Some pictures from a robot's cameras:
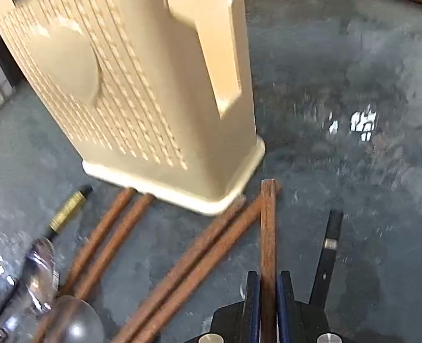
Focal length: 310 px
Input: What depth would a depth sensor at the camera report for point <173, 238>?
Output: 173 mm
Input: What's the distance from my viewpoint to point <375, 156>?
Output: 178 mm
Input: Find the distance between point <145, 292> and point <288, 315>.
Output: 93 mm
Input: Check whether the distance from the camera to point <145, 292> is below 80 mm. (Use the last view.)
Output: no
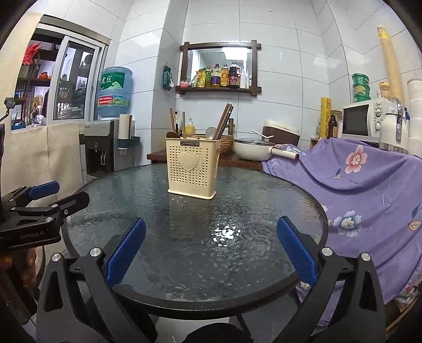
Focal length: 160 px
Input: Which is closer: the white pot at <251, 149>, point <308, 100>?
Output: the white pot at <251, 149>
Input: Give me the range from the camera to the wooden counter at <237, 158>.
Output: 1069 mm
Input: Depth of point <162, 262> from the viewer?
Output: 201 mm
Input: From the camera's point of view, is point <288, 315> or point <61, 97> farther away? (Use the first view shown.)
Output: point <61, 97>
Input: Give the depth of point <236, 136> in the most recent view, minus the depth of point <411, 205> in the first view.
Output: 1263 mm
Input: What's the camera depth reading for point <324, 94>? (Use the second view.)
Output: 1123 mm
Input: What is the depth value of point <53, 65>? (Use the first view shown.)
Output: 141 mm
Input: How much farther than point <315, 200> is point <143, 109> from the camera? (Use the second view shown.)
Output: 685 mm
